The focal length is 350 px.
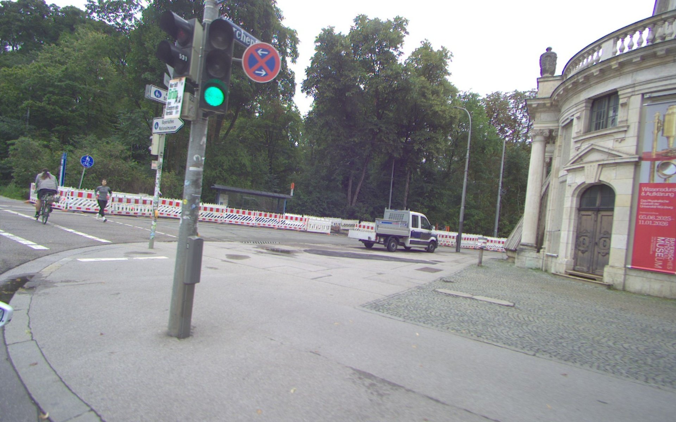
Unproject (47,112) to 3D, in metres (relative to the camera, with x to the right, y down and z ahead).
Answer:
(-23.65, -8.41, 28.15)

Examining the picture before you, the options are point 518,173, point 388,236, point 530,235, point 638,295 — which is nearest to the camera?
point 638,295

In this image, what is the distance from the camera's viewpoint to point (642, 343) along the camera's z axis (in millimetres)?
5440

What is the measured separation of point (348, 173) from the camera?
37674 mm

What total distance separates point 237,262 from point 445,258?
11622mm

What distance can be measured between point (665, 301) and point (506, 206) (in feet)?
116

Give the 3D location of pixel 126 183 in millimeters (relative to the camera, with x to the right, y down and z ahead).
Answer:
(-16118, -2670, 26294)

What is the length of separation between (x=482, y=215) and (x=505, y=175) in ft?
21.6

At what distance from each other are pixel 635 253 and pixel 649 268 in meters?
0.52

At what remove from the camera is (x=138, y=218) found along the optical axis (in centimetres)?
1942

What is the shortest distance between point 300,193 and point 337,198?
4.00 m

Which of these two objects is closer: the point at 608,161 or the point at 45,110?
the point at 608,161

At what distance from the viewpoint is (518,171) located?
42.6 m

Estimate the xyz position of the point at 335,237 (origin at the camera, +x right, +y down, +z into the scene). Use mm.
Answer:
(-280, 1175, 25110)

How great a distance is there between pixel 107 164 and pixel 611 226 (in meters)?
28.6

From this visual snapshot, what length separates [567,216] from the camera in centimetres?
1293

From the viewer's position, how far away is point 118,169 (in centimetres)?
2476

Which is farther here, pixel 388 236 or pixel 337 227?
pixel 337 227

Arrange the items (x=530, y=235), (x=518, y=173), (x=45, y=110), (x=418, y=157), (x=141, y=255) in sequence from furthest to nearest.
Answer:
(x=518, y=173)
(x=418, y=157)
(x=45, y=110)
(x=530, y=235)
(x=141, y=255)

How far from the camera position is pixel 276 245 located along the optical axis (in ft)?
50.1

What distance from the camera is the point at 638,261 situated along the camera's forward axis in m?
10.5

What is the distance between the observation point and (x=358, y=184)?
38.4m

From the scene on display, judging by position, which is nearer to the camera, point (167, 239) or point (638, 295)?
point (638, 295)
